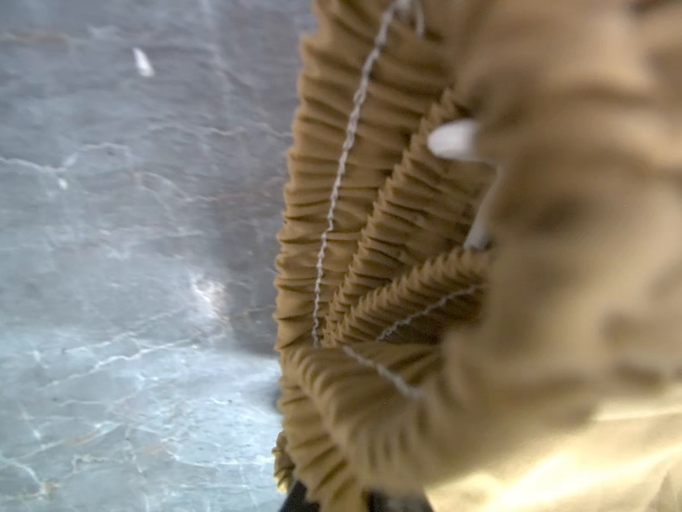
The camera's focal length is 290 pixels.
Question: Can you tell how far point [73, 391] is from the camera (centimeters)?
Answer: Looks like 9 cm.

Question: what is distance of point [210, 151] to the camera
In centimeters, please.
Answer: I'd estimate 7 cm.

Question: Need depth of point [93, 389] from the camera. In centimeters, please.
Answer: Around 9 cm.

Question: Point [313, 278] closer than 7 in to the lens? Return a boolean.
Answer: true

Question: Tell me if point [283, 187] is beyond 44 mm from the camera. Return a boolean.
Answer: true

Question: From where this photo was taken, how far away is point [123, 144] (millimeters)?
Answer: That's 68 mm.

